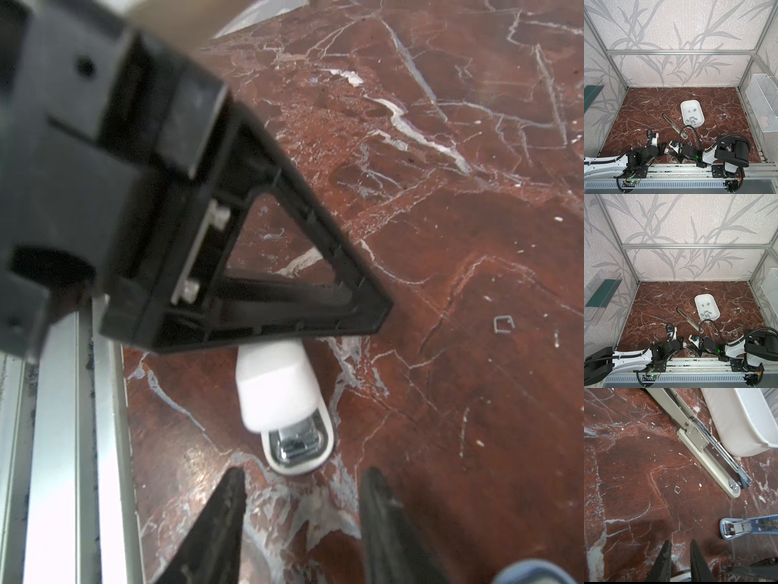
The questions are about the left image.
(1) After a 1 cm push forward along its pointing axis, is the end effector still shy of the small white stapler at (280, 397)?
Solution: Yep.
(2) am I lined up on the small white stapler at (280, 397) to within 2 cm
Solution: Yep.
